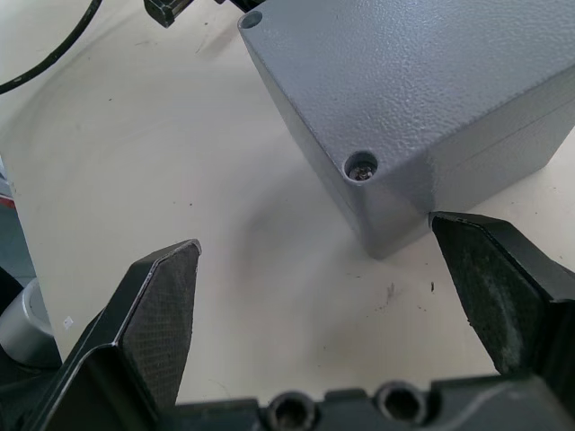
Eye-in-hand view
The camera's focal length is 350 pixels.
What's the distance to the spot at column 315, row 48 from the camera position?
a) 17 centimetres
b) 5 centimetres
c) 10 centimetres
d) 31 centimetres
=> c)
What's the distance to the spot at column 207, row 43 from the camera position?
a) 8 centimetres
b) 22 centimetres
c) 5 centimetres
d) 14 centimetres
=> b)
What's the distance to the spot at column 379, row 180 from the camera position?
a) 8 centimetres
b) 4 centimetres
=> a)
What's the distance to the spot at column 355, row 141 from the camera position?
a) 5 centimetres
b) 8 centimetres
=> b)
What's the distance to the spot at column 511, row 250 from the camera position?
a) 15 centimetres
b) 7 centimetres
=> b)
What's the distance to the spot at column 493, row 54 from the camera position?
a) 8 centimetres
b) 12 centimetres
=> a)
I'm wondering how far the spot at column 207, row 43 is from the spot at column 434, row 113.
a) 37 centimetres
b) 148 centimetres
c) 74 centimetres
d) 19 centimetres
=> d)
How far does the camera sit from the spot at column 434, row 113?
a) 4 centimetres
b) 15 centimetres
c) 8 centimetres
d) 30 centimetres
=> c)
